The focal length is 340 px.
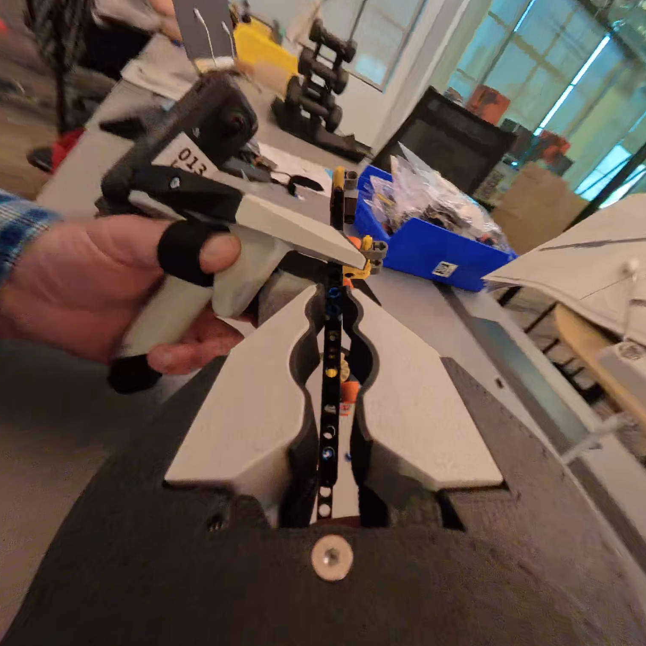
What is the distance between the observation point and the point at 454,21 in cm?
405.7

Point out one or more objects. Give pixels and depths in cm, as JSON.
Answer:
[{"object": "blue bin", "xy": [427, 243], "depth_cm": 57.0}]

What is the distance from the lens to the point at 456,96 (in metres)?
4.791

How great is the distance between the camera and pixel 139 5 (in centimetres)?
160.6

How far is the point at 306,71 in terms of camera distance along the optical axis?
1044 millimetres

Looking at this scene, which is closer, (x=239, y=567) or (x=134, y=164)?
(x=239, y=567)

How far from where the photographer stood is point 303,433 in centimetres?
7.2

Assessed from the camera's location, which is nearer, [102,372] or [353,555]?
[353,555]

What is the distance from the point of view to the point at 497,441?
0.070 metres

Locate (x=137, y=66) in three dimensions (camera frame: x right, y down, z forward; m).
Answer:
(-0.458, -0.639, 0.871)

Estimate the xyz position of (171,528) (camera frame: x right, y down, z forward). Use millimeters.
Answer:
(-25, 34, 58)

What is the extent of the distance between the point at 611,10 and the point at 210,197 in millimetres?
6450

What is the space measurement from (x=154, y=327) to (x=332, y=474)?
0.460ft

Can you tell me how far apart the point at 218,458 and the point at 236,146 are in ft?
0.786

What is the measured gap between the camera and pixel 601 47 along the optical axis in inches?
179.29

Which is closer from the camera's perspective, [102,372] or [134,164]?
[134,164]

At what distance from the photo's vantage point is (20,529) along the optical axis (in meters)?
0.176

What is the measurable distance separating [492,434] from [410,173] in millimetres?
617
